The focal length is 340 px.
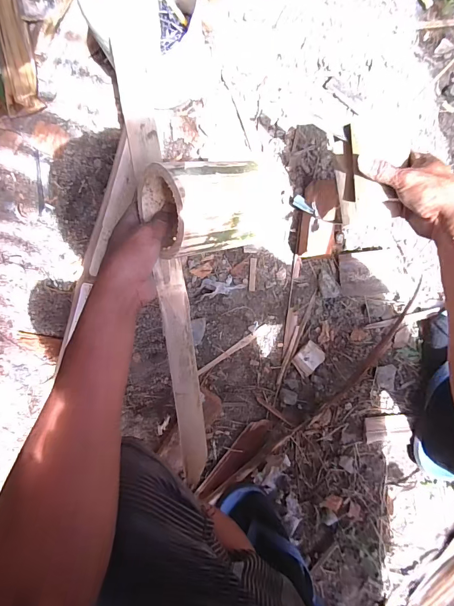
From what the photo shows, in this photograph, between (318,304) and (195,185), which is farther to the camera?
(318,304)

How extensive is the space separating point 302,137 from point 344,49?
16.6cm

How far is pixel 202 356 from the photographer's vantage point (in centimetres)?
60.1

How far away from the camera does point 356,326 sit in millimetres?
586

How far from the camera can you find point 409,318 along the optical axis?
1.905 ft

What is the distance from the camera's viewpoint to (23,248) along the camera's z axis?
0.616 meters

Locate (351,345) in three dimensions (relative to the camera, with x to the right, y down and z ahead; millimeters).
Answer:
(206, 69, 589)

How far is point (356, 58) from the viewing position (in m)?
0.580

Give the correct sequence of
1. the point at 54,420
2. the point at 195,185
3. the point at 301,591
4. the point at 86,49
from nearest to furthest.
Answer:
the point at 54,420 → the point at 195,185 → the point at 301,591 → the point at 86,49

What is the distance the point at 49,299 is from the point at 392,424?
2.054ft

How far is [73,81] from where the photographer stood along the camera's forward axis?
0.608 m

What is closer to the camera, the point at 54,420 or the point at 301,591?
the point at 54,420

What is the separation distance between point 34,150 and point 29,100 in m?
0.090

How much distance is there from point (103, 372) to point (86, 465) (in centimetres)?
7.2

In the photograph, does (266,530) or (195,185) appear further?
(266,530)

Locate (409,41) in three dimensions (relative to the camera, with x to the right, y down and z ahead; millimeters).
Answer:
(308, -446, 587)

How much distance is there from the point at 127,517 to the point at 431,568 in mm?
569

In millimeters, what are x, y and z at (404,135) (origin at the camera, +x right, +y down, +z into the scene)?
(295, -282, 585)

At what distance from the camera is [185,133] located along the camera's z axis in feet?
1.912

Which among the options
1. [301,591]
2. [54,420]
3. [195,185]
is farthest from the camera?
[301,591]

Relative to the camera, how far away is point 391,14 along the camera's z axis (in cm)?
57.9

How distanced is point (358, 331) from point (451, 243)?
0.830ft

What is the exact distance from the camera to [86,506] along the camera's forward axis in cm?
24.0
